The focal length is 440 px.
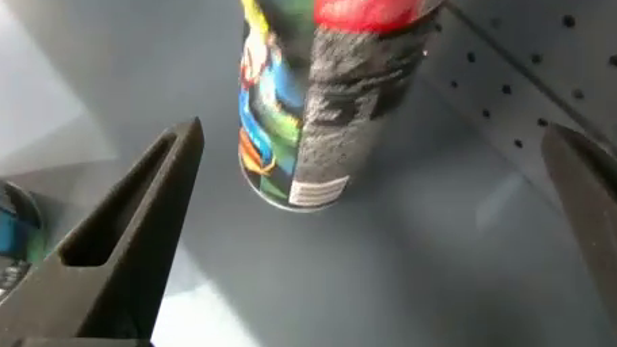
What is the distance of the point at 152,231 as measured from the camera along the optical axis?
0.091 meters

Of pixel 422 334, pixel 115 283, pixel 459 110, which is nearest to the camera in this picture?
pixel 115 283

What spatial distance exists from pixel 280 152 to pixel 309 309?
95 millimetres

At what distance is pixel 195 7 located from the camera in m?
0.297

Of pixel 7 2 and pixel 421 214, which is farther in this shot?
pixel 7 2

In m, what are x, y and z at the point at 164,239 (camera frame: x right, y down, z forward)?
(-0.030, 0.014, 0.098)

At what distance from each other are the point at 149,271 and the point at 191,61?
0.212m

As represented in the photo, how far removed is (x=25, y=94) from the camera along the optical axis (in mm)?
265

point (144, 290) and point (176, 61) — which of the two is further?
point (176, 61)

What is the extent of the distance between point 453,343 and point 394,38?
0.177 metres

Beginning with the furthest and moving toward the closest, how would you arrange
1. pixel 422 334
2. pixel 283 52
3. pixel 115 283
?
pixel 422 334 → pixel 283 52 → pixel 115 283

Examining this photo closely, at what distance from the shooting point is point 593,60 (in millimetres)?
181

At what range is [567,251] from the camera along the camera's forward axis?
24.7 cm

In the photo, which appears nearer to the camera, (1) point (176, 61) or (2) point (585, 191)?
(2) point (585, 191)

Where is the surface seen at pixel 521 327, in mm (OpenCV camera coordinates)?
(113, 81, 230)

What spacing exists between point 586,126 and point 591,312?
10.6 centimetres

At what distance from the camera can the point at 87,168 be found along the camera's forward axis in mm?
247

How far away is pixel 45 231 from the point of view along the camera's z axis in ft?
0.749

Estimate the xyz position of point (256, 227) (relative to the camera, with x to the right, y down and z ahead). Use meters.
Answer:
(-0.027, 0.028, 0.240)

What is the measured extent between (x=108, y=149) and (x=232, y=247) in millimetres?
89

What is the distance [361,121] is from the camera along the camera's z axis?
141mm

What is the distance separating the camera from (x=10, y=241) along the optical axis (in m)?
0.194

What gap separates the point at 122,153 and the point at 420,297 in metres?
0.179
